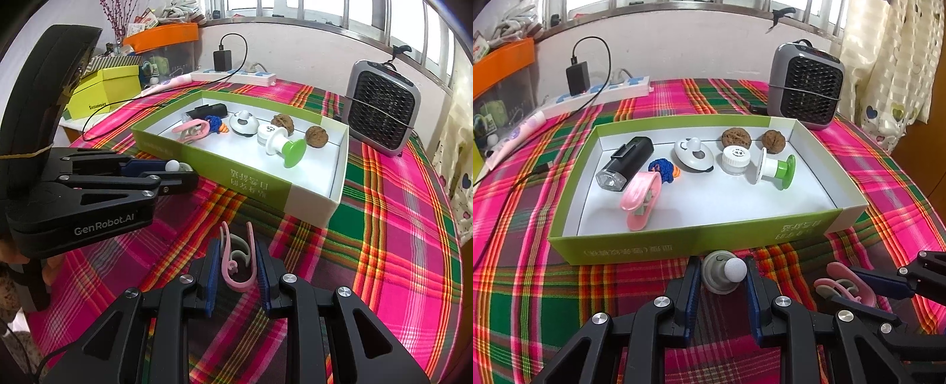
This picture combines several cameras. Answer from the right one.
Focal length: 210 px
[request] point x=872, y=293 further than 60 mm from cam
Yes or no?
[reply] Yes.
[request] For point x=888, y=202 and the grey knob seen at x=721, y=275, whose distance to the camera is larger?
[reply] Probably point x=888, y=202.
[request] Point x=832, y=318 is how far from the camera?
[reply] I'd estimate 6.1 cm.
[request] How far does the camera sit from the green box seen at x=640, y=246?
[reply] 11.3 cm, roughly.
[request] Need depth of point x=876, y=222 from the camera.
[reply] Roughly 16.7 cm from the viewpoint.
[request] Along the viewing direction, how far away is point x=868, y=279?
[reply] About 9.9 cm from the camera.
